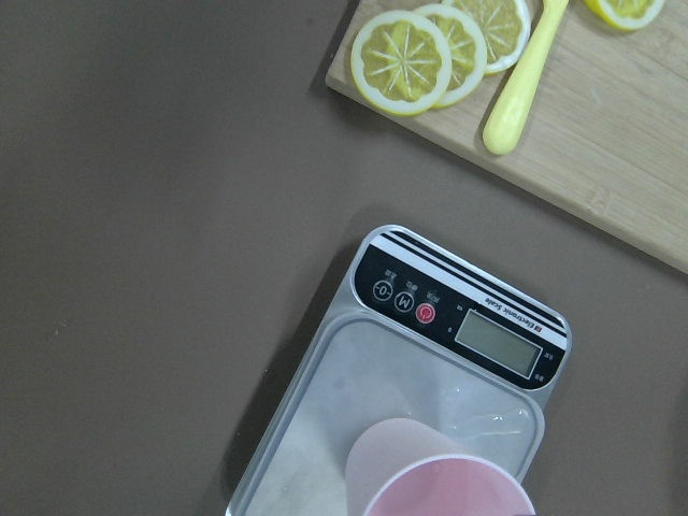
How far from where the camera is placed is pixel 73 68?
284 millimetres

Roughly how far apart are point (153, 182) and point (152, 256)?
4.3 centimetres

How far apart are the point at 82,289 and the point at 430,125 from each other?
225 millimetres

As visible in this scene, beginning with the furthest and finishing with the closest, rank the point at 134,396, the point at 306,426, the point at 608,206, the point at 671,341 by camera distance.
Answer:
1. the point at 671,341
2. the point at 608,206
3. the point at 134,396
4. the point at 306,426

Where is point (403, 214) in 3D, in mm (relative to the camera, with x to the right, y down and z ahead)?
(37, -29, 315)

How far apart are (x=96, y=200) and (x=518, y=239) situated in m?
0.260

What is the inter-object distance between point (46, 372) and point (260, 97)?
0.662 ft

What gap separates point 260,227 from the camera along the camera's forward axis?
0.302 m

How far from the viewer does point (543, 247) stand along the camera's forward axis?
1.083 feet

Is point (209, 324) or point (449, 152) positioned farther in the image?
point (449, 152)

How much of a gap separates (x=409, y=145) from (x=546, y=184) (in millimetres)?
89

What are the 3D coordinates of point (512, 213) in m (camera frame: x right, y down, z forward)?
(0.109, -0.031, 0.326)

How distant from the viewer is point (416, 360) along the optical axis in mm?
279

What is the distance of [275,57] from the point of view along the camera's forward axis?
0.991 ft

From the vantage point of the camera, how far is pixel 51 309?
0.931ft

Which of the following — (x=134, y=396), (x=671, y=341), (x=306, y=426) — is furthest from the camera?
(x=671, y=341)

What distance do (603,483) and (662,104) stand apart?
0.255 m

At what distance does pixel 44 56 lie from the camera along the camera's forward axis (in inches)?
11.10

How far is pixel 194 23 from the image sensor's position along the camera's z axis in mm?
294

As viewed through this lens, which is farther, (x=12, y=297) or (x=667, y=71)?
(x=667, y=71)

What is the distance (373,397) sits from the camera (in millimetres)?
275

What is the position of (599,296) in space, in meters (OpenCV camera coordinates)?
(0.172, 0.024, 0.337)

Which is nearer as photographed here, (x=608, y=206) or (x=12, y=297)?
(x=12, y=297)
